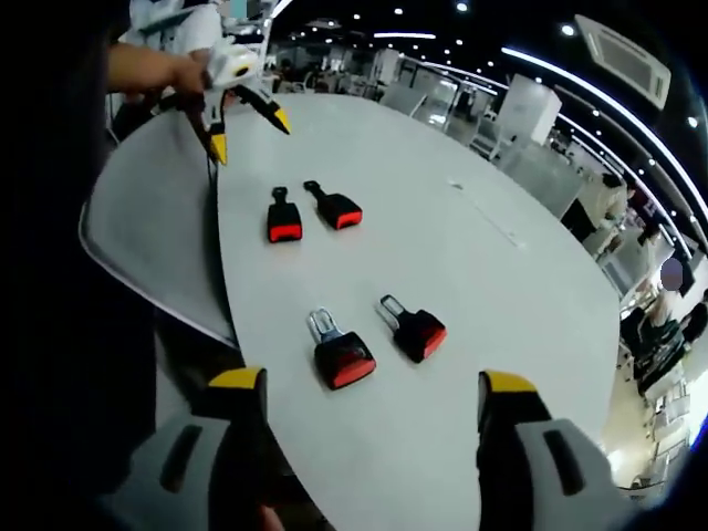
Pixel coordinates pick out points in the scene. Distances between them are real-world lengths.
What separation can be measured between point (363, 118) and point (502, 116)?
447.0cm

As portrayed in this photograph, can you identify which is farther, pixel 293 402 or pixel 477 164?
pixel 477 164

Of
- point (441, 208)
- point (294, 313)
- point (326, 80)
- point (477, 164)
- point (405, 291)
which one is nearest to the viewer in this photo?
point (294, 313)

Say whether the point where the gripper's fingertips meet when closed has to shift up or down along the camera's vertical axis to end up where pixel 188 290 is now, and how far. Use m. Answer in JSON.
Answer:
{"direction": "up", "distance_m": 0.040}

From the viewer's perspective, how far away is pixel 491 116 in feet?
12.01

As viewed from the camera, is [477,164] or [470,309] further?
[477,164]

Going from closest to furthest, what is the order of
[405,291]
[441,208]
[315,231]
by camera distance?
1. [405,291]
2. [315,231]
3. [441,208]

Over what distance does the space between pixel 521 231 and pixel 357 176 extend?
18.65 inches

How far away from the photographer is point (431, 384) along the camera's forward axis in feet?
0.76

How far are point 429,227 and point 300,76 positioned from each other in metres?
5.13

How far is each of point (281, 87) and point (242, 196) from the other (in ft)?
14.68

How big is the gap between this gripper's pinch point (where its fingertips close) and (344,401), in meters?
0.10

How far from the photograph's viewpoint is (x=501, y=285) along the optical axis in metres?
0.37

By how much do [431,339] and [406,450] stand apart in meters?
0.12

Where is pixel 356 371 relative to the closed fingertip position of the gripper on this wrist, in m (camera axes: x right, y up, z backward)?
(-0.009, -0.035, -0.083)

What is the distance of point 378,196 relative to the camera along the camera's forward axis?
1.524 feet

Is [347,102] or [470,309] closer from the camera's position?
[470,309]

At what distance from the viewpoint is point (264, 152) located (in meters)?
0.52

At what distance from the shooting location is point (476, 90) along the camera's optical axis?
365.6 cm

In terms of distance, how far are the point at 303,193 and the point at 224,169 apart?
0.22 meters

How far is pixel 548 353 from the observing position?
0.29 m

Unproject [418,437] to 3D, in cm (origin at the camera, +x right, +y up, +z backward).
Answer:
(5.7, -17.0, -18.9)

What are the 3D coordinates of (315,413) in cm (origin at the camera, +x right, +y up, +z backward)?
(-4.4, -13.6, -18.9)

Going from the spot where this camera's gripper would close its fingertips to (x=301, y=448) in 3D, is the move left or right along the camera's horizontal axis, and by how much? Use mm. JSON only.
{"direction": "left", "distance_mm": 59}

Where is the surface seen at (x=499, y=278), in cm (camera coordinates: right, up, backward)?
(25.4, -1.5, -38.1)

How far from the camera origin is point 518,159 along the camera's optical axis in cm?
89.7

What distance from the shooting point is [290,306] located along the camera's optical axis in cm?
26.0
